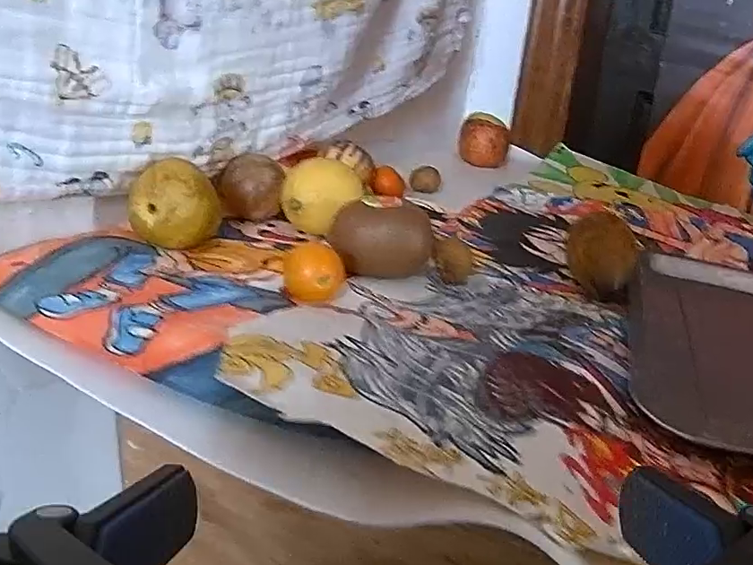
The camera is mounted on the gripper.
<question>If you tore the picture into two strips with a vertical tear separating the yellow-green pear from the small orange at column 314, row 272, which strip would the yellow-green pear be on, the left or right strip?</question>
<answer>left</answer>
<question>Which side of the small orange at column 314, row 272, right or left in the camera view, faces away from the colourful poster?</question>
<answer>right</answer>
<question>If you cut the picture in two and binned the half with the yellow-green pear, which half, left or right, did you bin?</question>
<answer>left</answer>
